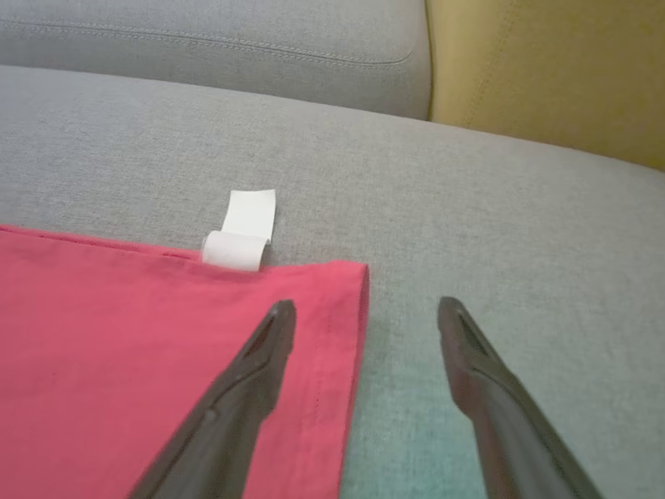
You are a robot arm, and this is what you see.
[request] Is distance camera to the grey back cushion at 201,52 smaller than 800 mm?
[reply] Yes
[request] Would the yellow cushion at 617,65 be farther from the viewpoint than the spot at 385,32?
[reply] No
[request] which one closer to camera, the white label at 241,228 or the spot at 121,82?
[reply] The white label at 241,228
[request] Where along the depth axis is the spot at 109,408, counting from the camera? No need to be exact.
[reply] Approximately 13 cm
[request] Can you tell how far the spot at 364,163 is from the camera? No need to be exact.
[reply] Approximately 24 cm
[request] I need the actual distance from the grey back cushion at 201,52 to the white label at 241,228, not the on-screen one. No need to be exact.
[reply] Approximately 32 cm
